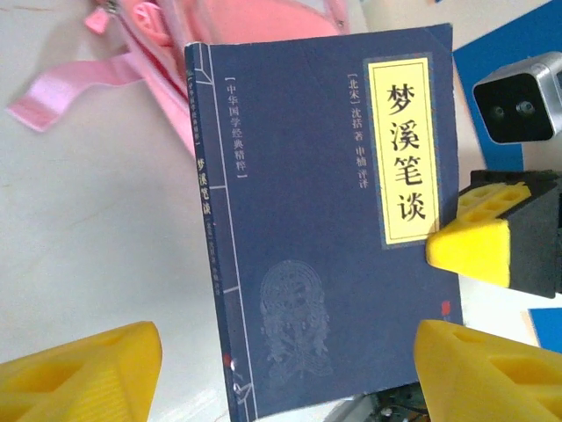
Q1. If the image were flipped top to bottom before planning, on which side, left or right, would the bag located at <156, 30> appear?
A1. left

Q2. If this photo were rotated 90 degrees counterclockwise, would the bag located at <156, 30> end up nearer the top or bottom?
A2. bottom

